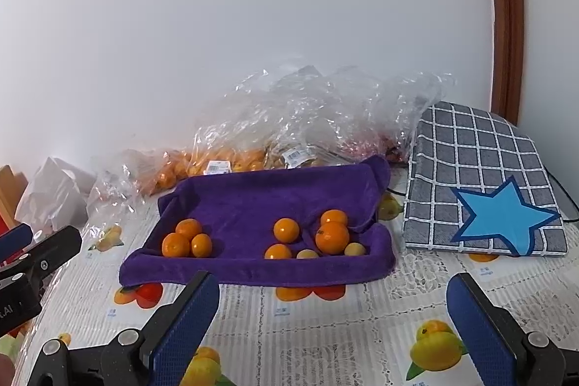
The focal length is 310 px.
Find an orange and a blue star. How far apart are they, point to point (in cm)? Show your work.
Orange: at (333, 235), depth ~ 36.4 cm
Blue star: at (501, 214), depth ~ 37.6 cm
Difference in the image plane ~ 23.3 cm
Depth difference = 37.6 - 36.4 = 1.2 cm
Total distance = sqrt(difference in the image plane**2 + depth difference**2) = sqrt(23.3**2 + 1.2**2) = 23.3 cm
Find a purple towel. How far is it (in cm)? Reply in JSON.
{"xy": [238, 208], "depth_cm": 48.4}
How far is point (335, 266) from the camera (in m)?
0.334
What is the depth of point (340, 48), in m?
0.571
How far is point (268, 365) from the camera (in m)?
0.265
